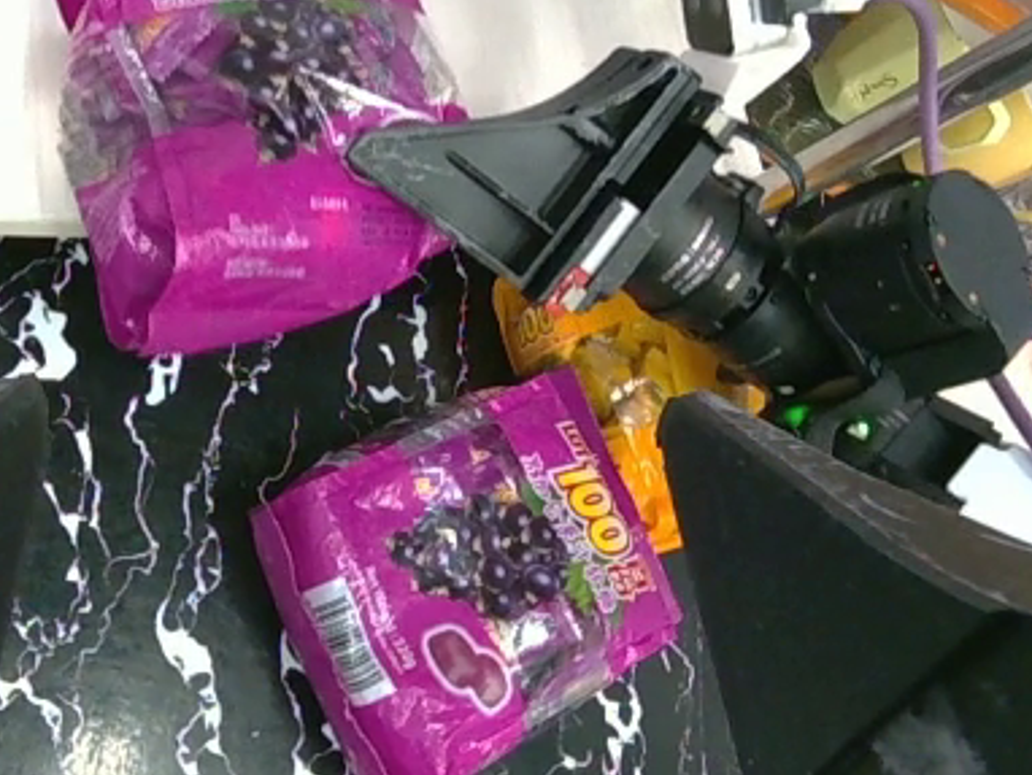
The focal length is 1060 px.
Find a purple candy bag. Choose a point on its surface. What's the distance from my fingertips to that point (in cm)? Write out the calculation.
Where the fingertips would meet: at (360, 403), depth: about 14.9 cm
Purple candy bag: at (463, 568), depth: about 42.4 cm
Ahead = object depth - fingertip depth = 42.4 - 14.9 = 27.5 cm
Right of the fingertips: about 3.8 cm
Down from the fingertips: about 10.2 cm
Straight-line distance = sqrt(ahead^2 + right^2 + down^2) = sqrt(27.5^2 + 3.8^2 + 10.2^2) = 29.6 cm
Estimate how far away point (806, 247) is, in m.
0.388
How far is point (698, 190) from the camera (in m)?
0.389
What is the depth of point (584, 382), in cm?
50.4
